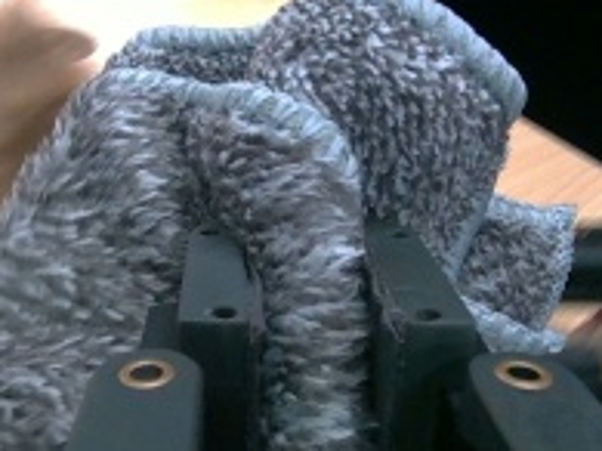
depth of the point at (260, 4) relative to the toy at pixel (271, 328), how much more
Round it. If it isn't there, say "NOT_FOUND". NOT_FOUND
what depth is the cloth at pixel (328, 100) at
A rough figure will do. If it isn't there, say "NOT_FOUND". About 114 mm.
